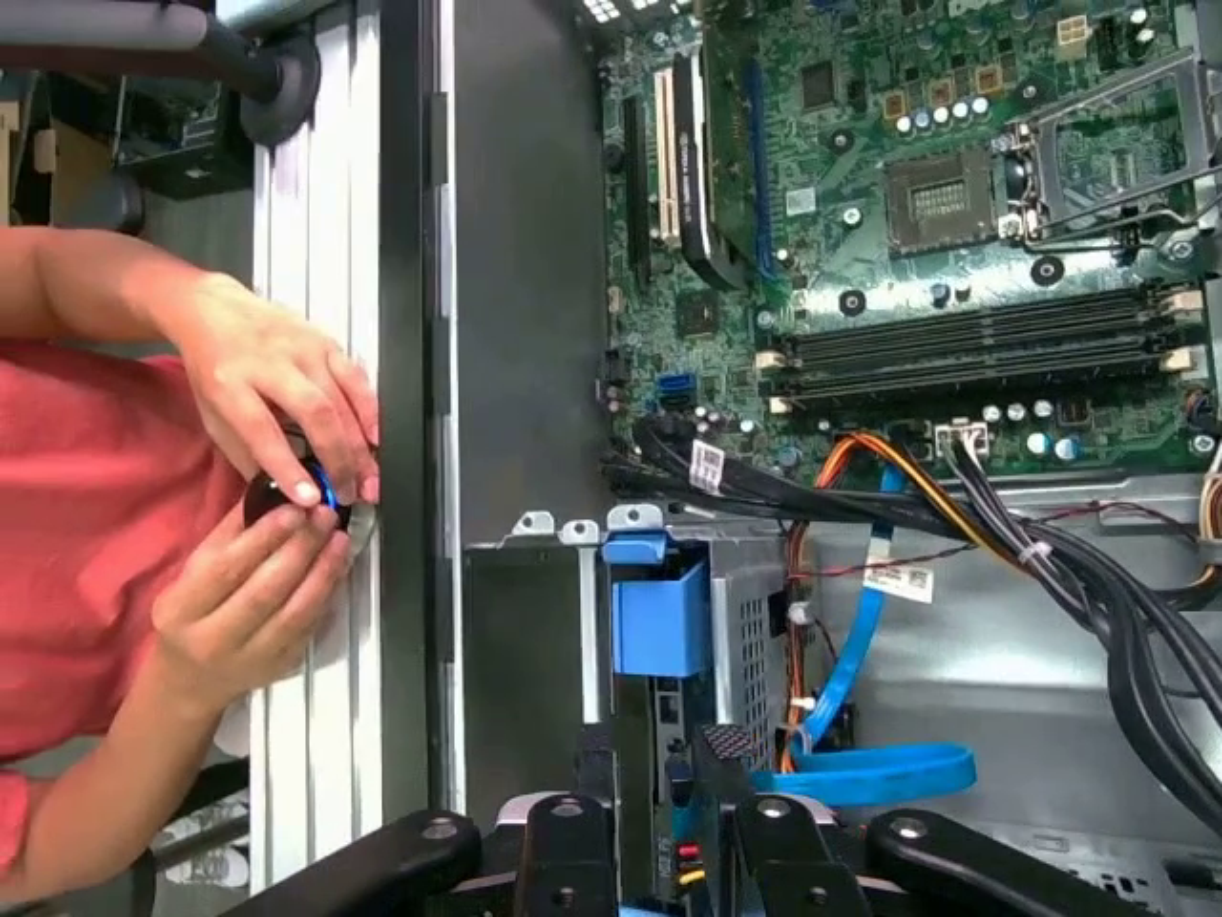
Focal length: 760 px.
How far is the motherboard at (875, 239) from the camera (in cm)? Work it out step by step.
Physical size ≈ 25.1 cm
Edge pixels: (608, 239), (1205, 239)
Apparent size = 1205 − 608 = 597 px
Depth = focal length × physical size ÷ apparent size = 760 × 25.1 ÷ 597 = 32.0 cm
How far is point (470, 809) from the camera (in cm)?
23.5
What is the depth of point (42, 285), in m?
0.586
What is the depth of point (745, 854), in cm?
10.3
